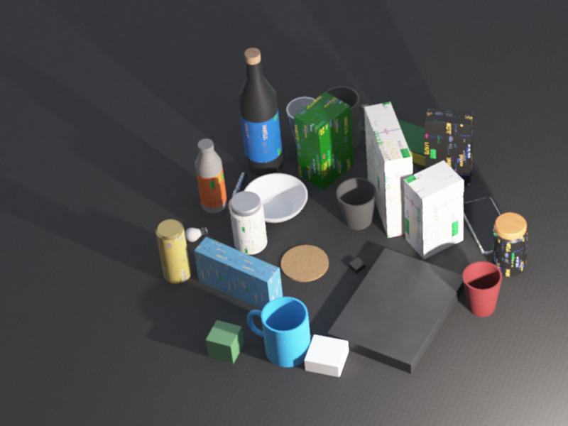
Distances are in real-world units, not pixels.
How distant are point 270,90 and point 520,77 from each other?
1.986 ft

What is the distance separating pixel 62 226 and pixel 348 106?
62.4cm

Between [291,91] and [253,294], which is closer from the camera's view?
[253,294]

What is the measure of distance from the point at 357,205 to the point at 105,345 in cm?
55.5

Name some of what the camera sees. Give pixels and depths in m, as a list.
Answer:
- bulb [194, 233]: 3.339 m
- box [324, 140]: 3.339 m

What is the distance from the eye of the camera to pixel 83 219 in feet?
11.227

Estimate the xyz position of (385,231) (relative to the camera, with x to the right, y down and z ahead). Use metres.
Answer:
(0.201, 0.037, 3.337)

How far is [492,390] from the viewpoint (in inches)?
120.05

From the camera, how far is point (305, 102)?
11.500 ft

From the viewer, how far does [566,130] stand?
137.69 inches

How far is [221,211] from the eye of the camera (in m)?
3.408

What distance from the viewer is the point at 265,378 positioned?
3.106 m

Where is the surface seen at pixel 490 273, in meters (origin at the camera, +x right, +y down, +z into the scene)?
(0.386, 0.113, 3.155)

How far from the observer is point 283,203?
340.6 centimetres

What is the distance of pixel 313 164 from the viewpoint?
11.142 ft

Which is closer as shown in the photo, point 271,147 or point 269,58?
point 271,147

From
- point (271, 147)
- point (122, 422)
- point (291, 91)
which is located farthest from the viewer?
point (291, 91)

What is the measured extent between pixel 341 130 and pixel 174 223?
1.332 feet
